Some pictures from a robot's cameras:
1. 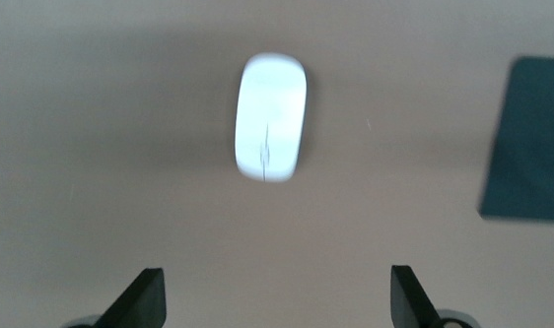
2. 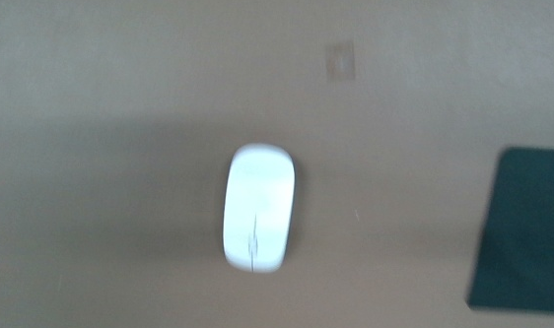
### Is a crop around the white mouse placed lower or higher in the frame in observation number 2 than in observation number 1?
lower

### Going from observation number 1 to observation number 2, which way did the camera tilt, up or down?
up

